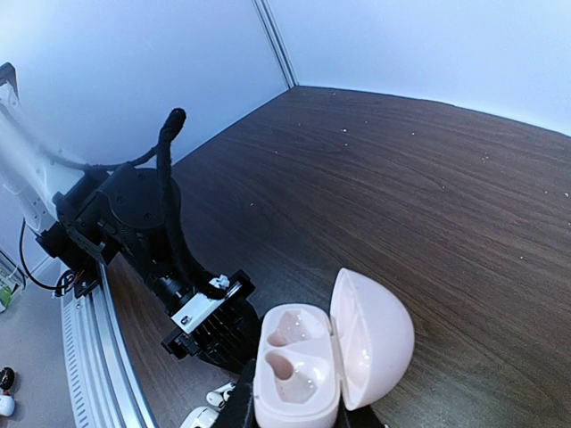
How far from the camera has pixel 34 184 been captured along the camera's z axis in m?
0.231

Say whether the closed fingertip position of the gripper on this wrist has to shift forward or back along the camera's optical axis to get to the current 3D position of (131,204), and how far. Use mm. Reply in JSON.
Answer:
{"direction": "forward", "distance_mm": 110}

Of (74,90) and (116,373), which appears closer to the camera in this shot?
(116,373)

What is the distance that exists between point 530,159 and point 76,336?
30.53 inches

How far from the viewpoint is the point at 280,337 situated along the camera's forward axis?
85mm

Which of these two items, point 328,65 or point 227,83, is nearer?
point 328,65

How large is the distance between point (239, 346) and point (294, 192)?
12.87 inches

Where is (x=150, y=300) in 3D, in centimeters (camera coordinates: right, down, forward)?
(-20.6, 13.1, 40.3)

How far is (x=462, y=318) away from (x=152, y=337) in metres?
0.369

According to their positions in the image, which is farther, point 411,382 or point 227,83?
point 227,83

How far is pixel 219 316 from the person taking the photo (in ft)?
0.586

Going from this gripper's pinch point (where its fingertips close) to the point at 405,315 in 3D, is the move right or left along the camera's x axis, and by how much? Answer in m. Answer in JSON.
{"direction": "right", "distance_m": 0.029}

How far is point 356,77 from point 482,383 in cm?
71.2

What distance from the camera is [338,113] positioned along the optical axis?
0.637 meters

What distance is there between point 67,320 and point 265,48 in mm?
877

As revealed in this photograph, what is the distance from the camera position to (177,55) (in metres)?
0.691

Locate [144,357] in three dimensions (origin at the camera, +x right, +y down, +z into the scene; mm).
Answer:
(-188, 187, 329)

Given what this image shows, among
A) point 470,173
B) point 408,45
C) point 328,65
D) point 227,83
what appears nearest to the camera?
point 470,173

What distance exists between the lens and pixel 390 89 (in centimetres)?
65.4

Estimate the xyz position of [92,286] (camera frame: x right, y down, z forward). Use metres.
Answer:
(-0.369, 0.139, 0.471)

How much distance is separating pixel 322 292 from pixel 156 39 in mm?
724

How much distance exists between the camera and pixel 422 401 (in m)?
0.205

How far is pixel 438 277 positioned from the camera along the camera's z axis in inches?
11.28

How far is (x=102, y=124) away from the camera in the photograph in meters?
0.636

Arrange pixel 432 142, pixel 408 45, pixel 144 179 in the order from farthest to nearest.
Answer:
1. pixel 408 45
2. pixel 432 142
3. pixel 144 179

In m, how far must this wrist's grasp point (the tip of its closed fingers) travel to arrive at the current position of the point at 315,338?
0.023

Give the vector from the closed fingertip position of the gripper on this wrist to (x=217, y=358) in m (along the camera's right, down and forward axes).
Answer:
(-0.046, 0.036, 0.075)
